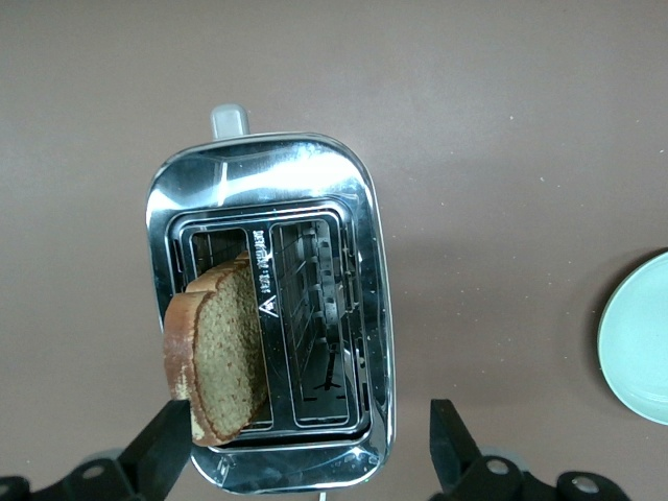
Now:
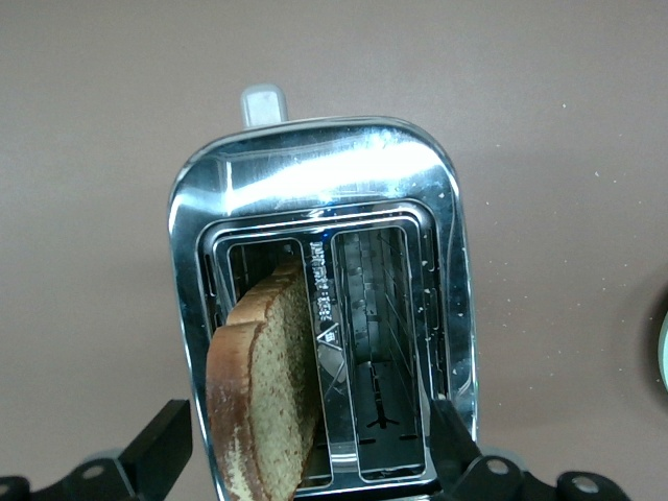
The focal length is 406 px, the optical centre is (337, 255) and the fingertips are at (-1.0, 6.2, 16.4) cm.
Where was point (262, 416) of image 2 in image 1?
[207, 362]
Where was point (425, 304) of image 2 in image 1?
[345, 283]
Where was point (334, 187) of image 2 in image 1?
[270, 188]
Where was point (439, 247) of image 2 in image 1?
[354, 237]
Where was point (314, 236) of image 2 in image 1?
[257, 226]
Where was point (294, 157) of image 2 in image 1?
[240, 164]
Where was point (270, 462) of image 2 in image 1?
[214, 399]
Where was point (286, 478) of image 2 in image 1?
[231, 416]
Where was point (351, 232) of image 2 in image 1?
[288, 224]
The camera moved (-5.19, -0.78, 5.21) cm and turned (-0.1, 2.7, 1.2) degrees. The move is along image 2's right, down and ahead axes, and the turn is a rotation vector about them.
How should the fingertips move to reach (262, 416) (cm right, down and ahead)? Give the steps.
In image 1: (207, 362)
Lens distortion: small
With the camera's turn undone = (207, 362) rotated by (0.1, -2.7, -1.2) degrees = (188, 366)
Parallax in x = 188 − 262 = -74 px
Pixels from centre = 188 − 337 = -149 px
Depth = (focal length × move right − pixels from centre × move ahead) / parallax = (406 × (-5.19) − (-149) × 5.21) / (-74) = (-2107.14 − (-776.29)) / (-74) = -1330.85 / (-74) = 18.0 cm
Right of the camera = (x − centre x) × depth / focal length = (262 − 337) × 18.0 / 406 = -3.3 cm
Down from the camera = (y − centre y) × depth / focal length = (416 − 255) × 18.0 / 406 = 7.1 cm
From the fingertips = (right, down, depth) − fingertips = (-3.3, 7.1, 18.0) − (-1.0, 6.2, 16.4) = (-2.3, 0.9, 1.6) cm
Is that point where the fingertips would close? maybe
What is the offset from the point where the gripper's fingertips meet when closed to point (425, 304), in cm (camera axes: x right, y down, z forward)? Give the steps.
In image 1: (345, 283)
Lens distortion: small
With the camera's turn undone = (345, 283) rotated by (0.1, -2.7, -1.2) degrees = (326, 282)
Parallax in x = 326 − 425 = -99 px
Pixels from centre = 326 − 337 = -11 px
Depth = (focal length × move right − pixels from centre × move ahead) / parallax = (406 × (-5.19) − (-11) × 5.21) / (-99) = (-2107.14 − (-57.31)) / (-99) = -2049.83 / (-99) = 20.7 cm
Right of the camera = (x − centre x) × depth / focal length = (425 − 337) × 20.7 / 406 = 4.5 cm
Down from the camera = (y − centre y) × depth / focal length = (304 − 255) × 20.7 / 406 = 2.5 cm
From the fingertips = (right, down, depth) − fingertips = (4.5, 2.5, 20.7) − (-1.0, 6.2, 16.4) = (5.5, -3.7, 4.3) cm
Is that point where the fingertips would close? no
